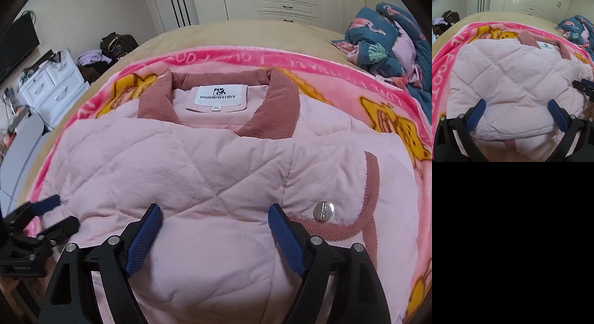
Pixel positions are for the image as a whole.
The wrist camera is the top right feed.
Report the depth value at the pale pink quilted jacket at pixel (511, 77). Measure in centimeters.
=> 11.5 centimeters
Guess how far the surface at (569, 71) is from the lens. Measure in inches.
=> 5.2 inches
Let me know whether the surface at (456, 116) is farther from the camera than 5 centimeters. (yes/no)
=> Yes
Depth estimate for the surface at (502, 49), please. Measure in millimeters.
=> 132 millimeters
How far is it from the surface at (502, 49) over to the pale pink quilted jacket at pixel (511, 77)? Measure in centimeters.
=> 5.8 centimeters
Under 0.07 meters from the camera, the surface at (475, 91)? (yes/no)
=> No
